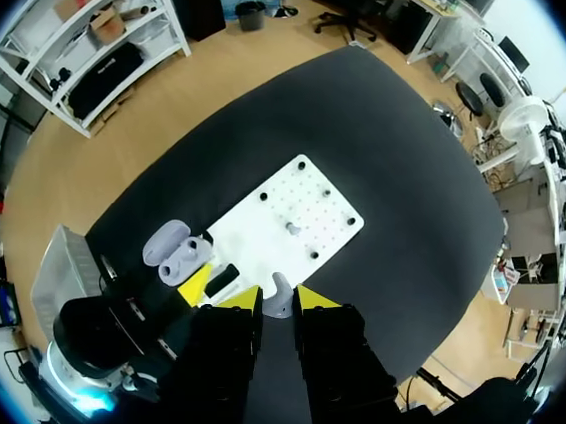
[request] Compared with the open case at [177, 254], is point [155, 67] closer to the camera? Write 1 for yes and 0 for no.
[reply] 0
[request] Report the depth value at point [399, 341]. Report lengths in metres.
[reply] 0.300 metres
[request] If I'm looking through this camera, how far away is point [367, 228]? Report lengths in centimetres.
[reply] 33.6 centimetres
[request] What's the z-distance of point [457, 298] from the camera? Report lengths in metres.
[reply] 0.313 metres
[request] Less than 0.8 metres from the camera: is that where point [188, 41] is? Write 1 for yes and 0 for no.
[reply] 0
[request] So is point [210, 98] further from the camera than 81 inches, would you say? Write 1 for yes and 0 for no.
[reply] 0
